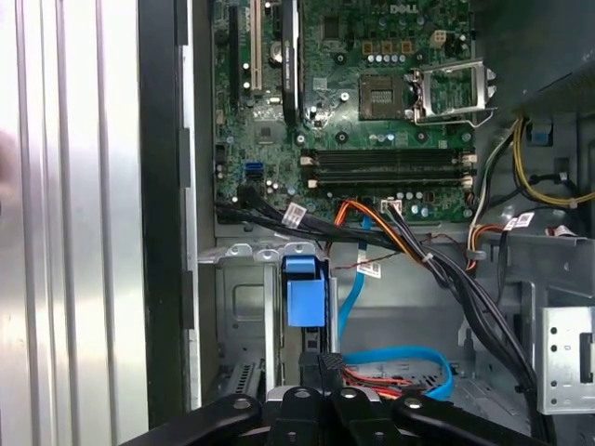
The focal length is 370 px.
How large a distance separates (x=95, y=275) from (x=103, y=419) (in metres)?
0.146

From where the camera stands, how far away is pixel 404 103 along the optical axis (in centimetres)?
34.7

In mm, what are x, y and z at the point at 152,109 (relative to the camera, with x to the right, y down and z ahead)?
(-74, -62, 190)

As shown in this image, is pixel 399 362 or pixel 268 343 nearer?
pixel 268 343

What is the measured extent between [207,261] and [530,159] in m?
0.329

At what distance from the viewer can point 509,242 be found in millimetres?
293

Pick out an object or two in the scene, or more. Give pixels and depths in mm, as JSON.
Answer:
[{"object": "disk", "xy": [305, 295], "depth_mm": 209}]

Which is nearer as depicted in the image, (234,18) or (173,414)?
(173,414)

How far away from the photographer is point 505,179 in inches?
14.03

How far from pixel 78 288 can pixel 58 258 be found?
36 mm

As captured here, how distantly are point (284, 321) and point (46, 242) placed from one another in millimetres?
293

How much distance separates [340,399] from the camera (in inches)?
4.60

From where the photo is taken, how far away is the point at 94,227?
0.367 meters

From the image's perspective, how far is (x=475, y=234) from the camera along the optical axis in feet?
1.085

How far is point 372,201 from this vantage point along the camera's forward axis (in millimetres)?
330

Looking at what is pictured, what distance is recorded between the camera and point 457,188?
0.349m

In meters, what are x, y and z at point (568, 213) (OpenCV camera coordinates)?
(0.233, -0.013, 0.312)

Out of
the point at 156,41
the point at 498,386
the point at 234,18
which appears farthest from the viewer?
the point at 234,18
